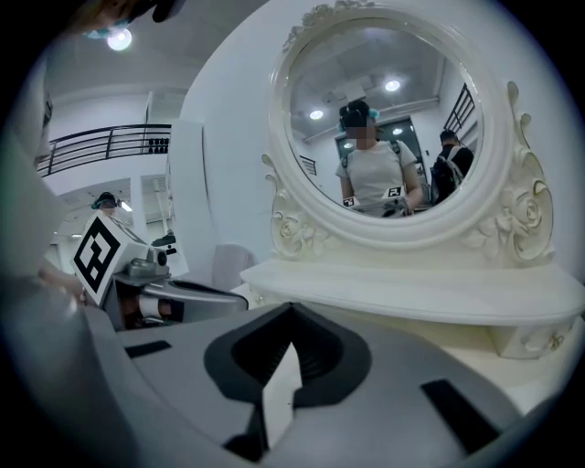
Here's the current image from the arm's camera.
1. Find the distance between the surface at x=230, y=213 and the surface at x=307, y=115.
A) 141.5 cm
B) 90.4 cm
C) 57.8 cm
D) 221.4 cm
C) 57.8 cm
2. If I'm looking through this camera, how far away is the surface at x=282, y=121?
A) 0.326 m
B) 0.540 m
A) 0.326 m
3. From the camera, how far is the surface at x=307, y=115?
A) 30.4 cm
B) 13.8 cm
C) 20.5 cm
A) 30.4 cm
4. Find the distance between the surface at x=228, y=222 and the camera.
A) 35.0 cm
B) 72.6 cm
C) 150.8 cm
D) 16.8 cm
B) 72.6 cm
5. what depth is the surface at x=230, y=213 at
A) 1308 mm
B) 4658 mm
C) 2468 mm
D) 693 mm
D) 693 mm
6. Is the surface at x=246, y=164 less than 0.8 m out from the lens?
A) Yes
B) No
A) Yes
